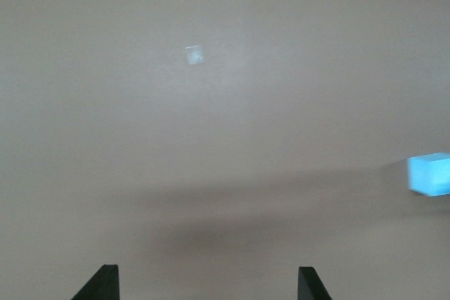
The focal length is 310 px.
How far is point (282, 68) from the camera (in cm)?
52.4
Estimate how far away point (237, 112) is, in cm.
53.3
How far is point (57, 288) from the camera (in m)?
0.562
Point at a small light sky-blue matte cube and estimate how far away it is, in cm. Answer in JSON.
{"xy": [438, 173], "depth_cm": 51.9}
